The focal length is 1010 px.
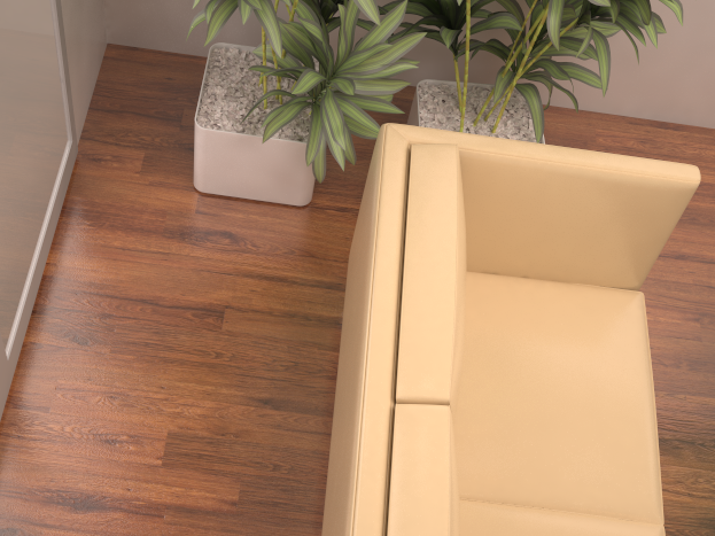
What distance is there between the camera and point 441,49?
4.00m

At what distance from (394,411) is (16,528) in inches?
48.4

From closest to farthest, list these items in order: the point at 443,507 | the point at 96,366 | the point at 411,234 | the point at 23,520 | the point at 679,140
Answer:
the point at 443,507 < the point at 411,234 < the point at 23,520 < the point at 96,366 < the point at 679,140

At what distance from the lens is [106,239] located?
3.45 meters

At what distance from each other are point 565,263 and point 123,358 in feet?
4.51

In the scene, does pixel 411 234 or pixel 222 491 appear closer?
pixel 411 234

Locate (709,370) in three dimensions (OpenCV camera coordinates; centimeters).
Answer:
(117, 35, 348)

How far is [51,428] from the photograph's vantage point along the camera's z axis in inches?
117

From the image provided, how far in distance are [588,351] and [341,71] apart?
3.65 ft

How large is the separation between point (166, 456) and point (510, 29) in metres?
1.77

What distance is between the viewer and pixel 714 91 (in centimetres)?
409

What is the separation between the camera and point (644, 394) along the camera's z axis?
9.37 ft

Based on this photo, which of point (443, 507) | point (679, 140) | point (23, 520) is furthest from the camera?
point (679, 140)

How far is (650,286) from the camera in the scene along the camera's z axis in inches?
145

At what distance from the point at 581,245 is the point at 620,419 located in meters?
0.52

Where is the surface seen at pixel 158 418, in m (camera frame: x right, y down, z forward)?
(-0.61, 0.46, 3.05)

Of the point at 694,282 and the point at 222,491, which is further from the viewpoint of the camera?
the point at 694,282

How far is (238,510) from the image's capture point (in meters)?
2.90

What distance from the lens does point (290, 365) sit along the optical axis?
3244 mm

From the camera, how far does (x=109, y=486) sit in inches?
113

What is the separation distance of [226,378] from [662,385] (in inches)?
56.3

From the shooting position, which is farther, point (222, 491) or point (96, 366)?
point (96, 366)

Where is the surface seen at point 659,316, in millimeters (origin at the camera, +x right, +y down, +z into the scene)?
(1027, 172, 3596)
